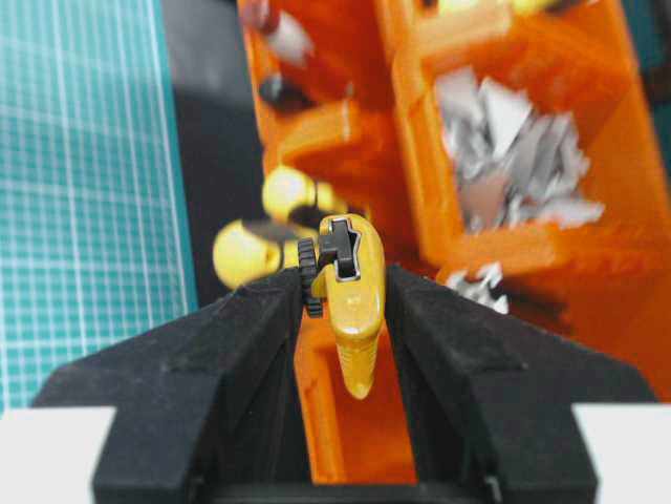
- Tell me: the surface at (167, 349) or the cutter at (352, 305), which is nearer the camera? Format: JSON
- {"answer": "surface at (167, 349)"}
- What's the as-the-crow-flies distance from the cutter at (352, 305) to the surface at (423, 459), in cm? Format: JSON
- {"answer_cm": 3.1}
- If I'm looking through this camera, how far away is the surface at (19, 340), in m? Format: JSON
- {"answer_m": 0.397}
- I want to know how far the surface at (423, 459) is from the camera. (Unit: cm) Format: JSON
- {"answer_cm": 12.2}
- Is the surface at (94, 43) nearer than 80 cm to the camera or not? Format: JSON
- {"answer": true}
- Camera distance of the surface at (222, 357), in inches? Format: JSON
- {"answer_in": 3.4}
